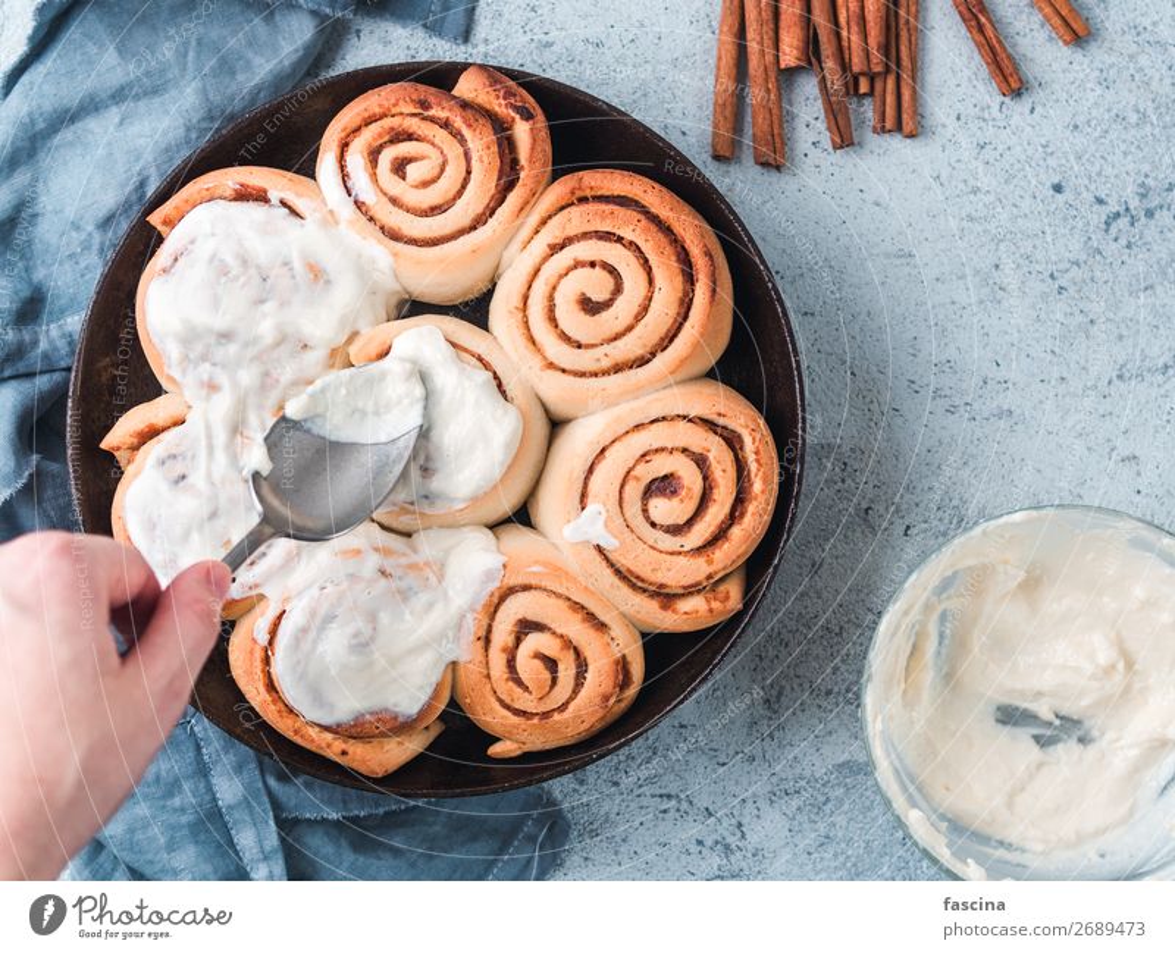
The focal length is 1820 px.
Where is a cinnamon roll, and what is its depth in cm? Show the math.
Position in the image: (362, 638)
Edges: (265, 717), (488, 532)
Span in the image = sqrt((488 - 265)^2 + (717 - 532)^2) = 290 px
Real span: about 10.0 cm
Distance from the camera = focal length * real span / span in the image = 1820 * 10.0 / 290 = 62.8 cm
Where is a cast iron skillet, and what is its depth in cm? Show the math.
Position in the image: (575, 150)
Edges: (134, 226), (763, 591)
Span in the image = sqrt((763 - 134)^2 + (591 - 226)^2) = 727 px
Real span: about 25.9 cm
Distance from the camera = focal length * real span / span in the image = 1820 * 25.9 / 727 = 64.8 cm
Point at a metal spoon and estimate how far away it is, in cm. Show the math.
Position in the image: (319, 485)
Edges: (223, 558), (419, 432)
Span in the image = sqrt((419 - 223)^2 + (558 - 432)^2) = 233 px
Real span: about 7.9 cm
Distance from the camera = focal length * real span / span in the image = 1820 * 7.9 / 233 = 61.7 cm
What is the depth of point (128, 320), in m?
0.655
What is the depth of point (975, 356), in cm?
69.3
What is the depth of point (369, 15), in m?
0.709
